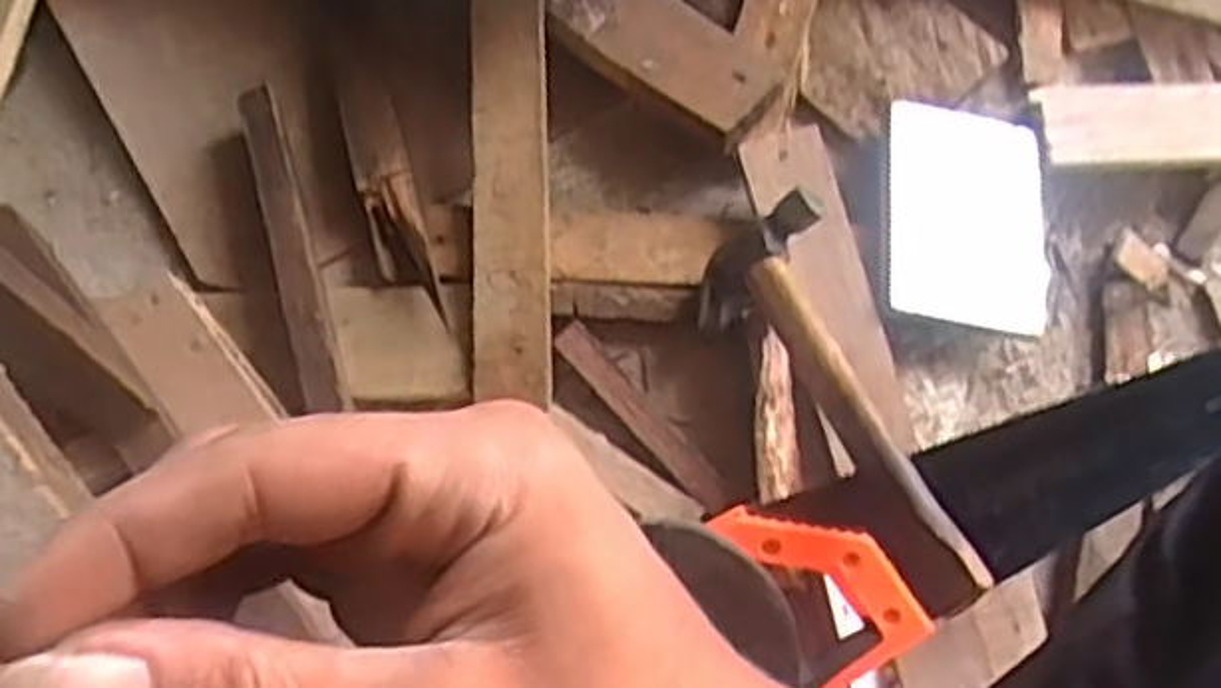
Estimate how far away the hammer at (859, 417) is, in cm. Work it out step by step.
Opposite edges: (793, 189), (981, 589)
True size parallel to the image plane: about 23.6 cm
Size in pixels = sqrt((981 - 793)^2 + (589 - 189)^2) = 442 px
Focal length: about 1240 px
Depth = focal length * true size / size in pixels = 1240 * 23.6 / 442 = 66.2 cm
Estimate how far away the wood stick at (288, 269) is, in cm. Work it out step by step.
Opposite edges: (251, 89), (330, 411)
True size parallel to the image plane: about 20.0 cm
Size in pixels = sqrt((330 - 251)^2 + (411 - 89)^2) = 332 px
Depth = focal length * true size / size in pixels = 1240 * 20.0 / 332 = 74.7 cm
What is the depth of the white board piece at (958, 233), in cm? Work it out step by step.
Opposite edges: (967, 112), (967, 326)
True size parallel to the image plane: about 13.0 cm
Size in pixels = 326 - 112 = 214 px
Depth = focal length * true size / size in pixels = 1240 * 13.0 / 214 = 75.3 cm
